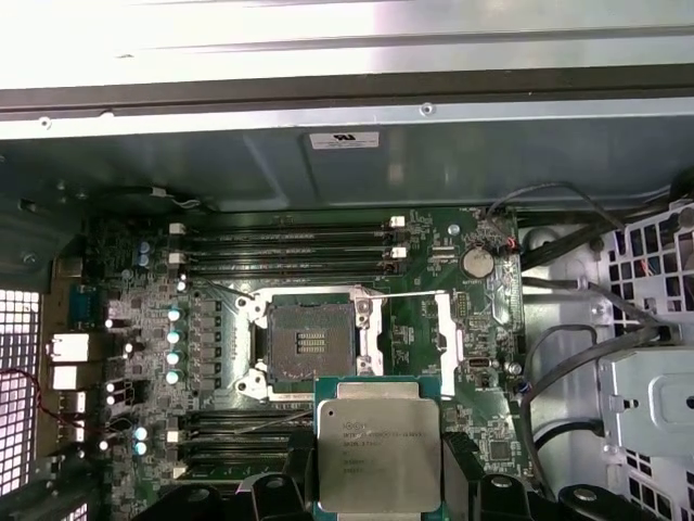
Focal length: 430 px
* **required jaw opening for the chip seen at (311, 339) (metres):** 0.06
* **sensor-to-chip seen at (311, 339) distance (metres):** 0.29
